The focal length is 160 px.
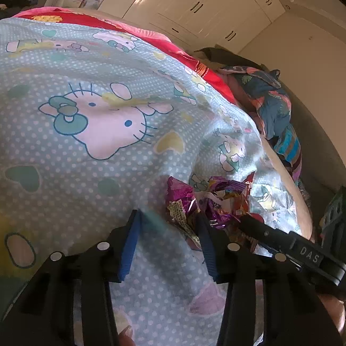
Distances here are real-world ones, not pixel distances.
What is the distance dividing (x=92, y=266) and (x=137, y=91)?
0.21 meters

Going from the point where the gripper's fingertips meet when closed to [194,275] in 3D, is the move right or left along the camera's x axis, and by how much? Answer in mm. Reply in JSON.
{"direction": "right", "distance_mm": 19}

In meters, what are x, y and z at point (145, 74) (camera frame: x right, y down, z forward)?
(-0.044, -0.163, 0.233)

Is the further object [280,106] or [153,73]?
[280,106]

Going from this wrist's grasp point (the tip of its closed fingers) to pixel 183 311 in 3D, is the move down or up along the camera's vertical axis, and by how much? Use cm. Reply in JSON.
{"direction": "down", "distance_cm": 5.5}

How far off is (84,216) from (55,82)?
5.20 inches

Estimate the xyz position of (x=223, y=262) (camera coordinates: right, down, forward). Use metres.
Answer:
(0.024, 0.043, 0.068)

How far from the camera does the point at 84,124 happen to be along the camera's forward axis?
0.381ft

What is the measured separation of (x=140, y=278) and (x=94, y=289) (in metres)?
0.04

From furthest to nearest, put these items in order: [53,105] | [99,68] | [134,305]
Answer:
[99,68] → [53,105] → [134,305]

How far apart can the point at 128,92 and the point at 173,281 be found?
0.663 feet

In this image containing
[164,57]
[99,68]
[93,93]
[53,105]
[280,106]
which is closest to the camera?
[53,105]

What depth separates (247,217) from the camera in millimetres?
164

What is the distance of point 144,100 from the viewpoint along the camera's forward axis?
0.19m

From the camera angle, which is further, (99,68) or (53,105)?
(99,68)

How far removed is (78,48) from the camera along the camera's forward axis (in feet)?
0.54

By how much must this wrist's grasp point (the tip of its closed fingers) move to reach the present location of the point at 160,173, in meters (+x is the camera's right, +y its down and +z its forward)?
(-0.007, -0.037, 0.002)

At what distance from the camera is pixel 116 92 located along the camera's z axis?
16.4 cm

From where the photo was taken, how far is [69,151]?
0.10 m

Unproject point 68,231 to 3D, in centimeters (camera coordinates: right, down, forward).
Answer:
(-6.0, 3.3, 7.6)

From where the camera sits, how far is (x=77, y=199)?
0.298 ft

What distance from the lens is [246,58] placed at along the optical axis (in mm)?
2156

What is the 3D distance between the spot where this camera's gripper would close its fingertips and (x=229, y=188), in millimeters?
86

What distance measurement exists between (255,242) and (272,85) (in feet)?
4.36

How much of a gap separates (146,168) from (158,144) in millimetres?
29

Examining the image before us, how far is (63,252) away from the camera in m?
0.07

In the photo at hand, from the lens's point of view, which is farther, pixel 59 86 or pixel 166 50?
pixel 166 50
